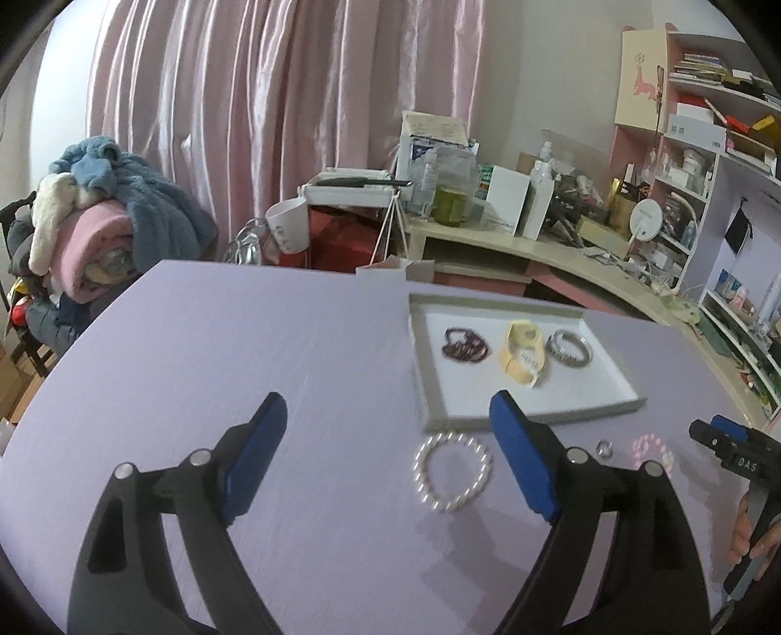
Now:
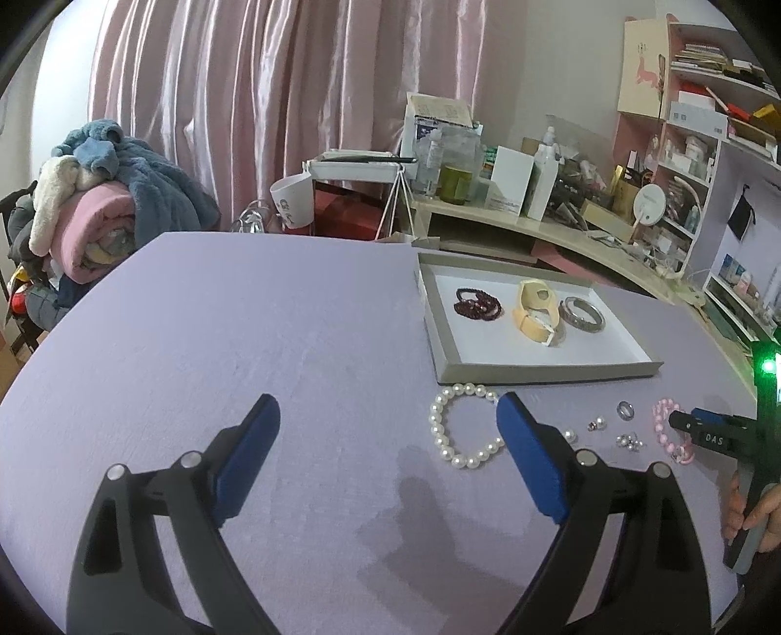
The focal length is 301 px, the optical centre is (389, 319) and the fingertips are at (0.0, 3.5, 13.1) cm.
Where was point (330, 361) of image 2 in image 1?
[319, 407]
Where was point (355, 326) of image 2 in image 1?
[345, 372]
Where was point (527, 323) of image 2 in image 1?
[513, 366]
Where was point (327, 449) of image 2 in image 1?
[317, 493]
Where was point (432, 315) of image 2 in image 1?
[419, 361]
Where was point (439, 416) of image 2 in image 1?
[422, 464]
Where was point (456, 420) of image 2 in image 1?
[437, 467]
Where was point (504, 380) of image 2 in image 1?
[486, 424]
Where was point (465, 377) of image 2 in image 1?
[447, 427]
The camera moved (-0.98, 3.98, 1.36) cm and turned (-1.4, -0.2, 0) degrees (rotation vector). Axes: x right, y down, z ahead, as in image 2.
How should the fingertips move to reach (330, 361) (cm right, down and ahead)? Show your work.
Match in image 1: (319, 407)
Lens distortion: too large to triangulate
Depth by eye ~ 24.3 cm
Right of the camera ~ -4.9 cm
Down from the camera ~ 3.5 cm
From the fingertips = (right, down, depth) - fingertips = (-4.9, 3.5, 24.3) - (0.0, 3.5, 13.1) = (-4.9, 0.0, 11.2) cm
Between the fingers? no
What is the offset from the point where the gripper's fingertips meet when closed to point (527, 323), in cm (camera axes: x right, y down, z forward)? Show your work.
Match in image 1: (513, 366)
Lens distortion: too large to triangulate
Depth by eye ~ 29.4 cm
Right of the camera ~ 14.6 cm
Down from the camera ~ 0.4 cm
From the fingertips = (right, down, depth) - fingertips = (14.6, 0.4, 29.4) - (0.0, 3.5, 13.1) = (14.6, -3.1, 16.3) cm
Between the fingers? no
